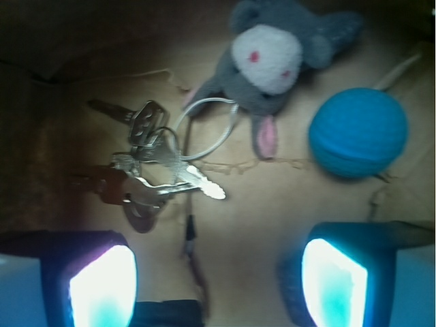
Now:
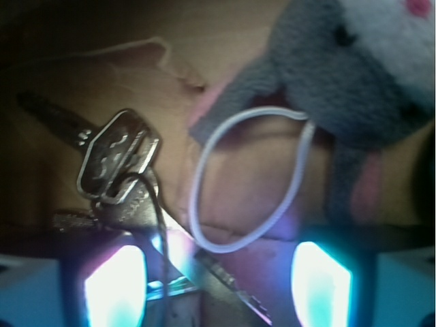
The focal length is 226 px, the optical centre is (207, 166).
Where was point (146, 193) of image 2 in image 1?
[162, 142]
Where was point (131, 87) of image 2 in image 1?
[154, 91]
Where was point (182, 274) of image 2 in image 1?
[180, 180]
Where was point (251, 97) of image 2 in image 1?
[208, 94]
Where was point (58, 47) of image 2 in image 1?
[112, 69]
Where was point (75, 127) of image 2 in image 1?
[124, 112]
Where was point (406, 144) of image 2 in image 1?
[288, 114]
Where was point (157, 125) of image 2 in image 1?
[166, 108]
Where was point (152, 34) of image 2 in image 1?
[164, 64]
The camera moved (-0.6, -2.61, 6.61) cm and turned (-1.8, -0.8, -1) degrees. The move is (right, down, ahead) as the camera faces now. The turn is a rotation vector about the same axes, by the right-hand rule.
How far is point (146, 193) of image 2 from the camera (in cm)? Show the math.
Match in image 1: (162, 142)
Lens distortion: small
Corrected for the turn = (162, 142) rotated by (1.8, 0.8, 1) degrees = (166, 134)
Shift in y = 134 - 193 = -59 px
Pixels from centre = 134 - 166 = -32 px
Depth = (focal length * move down - pixels from centre * move ahead) / shift = (226 * (-2.61) - (-32) * 6.61) / (-59) = (-589.86 - (-211.52)) / (-59) = -378.34 / (-59) = 6.4 cm
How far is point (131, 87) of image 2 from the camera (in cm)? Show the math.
Match in image 1: (154, 91)
Lens distortion: small
Corrected for the turn = (154, 91) rotated by (1.8, 0.8, 1) degrees = (158, 82)
Shift in x = 158 - 131 = 27 px
Pixels from centre = 158 - 207 = -49 px
Depth = (focal length * move right - pixels from centre * move ahead) / shift = (226 * (-0.6) - (-49) * 6.61) / 27 = (-135.6 - (-323.89)) / 27 = 188.29 / 27 = 7.0 cm
